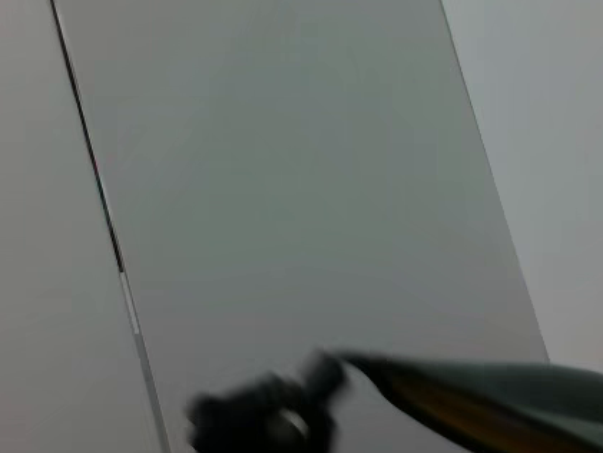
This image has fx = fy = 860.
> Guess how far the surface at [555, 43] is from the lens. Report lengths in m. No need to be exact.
0.81 metres
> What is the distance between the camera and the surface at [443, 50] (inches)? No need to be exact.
36 inches
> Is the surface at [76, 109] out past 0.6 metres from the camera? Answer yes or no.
yes
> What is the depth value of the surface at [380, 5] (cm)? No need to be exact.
91 centimetres
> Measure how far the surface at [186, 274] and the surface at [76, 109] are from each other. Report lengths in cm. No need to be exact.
18 centimetres
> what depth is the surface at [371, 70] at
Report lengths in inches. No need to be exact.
35 inches
